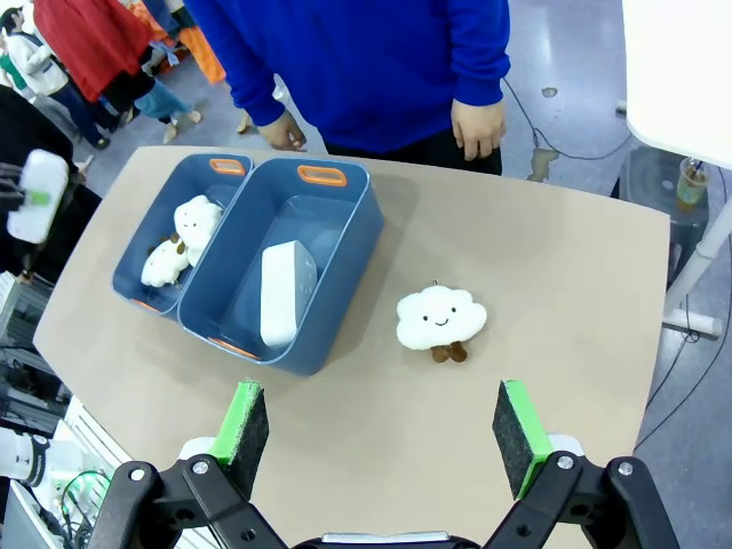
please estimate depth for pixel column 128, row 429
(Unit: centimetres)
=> Approx. 58.5 cm
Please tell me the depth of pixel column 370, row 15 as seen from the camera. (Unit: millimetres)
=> Approx. 466 mm
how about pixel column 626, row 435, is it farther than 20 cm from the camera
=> Yes
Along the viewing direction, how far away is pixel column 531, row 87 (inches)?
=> Approx. 68.4 in
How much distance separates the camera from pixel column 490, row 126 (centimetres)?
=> Approx. 56.5 cm
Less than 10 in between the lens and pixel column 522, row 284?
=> No
